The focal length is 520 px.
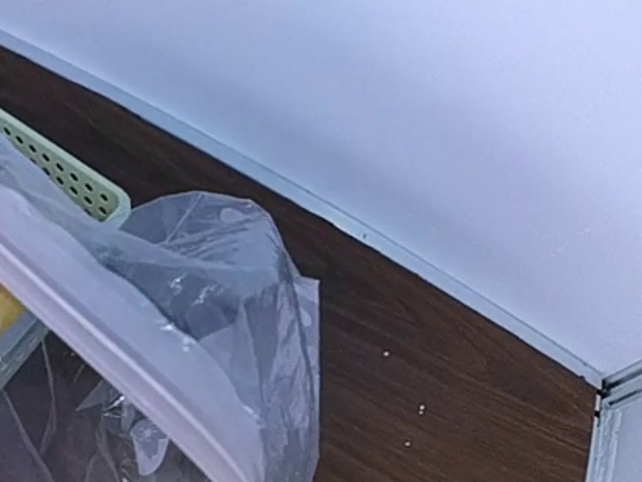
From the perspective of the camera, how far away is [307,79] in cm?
44.6

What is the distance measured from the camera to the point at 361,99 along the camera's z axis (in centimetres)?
44.2

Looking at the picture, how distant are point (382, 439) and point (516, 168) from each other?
25.5 cm

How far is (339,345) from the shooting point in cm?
44.1

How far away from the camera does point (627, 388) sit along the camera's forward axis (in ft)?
1.757

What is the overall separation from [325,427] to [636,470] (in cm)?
36.9

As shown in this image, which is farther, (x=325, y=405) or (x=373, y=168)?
(x=373, y=168)

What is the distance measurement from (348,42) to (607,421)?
49.7 centimetres

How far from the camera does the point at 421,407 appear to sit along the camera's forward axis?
0.438 meters

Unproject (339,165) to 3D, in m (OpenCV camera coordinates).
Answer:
(0.018, -0.072, 0.501)

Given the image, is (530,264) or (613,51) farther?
(530,264)

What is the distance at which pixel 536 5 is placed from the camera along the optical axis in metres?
0.332

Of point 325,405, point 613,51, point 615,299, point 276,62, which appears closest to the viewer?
point 613,51

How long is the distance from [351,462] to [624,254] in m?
0.316

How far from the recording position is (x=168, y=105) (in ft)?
1.704

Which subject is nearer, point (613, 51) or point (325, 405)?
point (613, 51)

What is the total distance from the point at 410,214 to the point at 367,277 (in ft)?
0.258

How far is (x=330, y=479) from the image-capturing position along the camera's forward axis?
0.374 meters

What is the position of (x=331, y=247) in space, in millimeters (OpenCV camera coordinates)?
(10, 6, 495)

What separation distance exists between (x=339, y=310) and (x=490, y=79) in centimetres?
23.4

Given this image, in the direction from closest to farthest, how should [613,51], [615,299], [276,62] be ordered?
[613,51] < [276,62] < [615,299]

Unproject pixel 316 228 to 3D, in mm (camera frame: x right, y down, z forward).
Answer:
(-4, -12, 500)

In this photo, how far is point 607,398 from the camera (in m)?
0.546
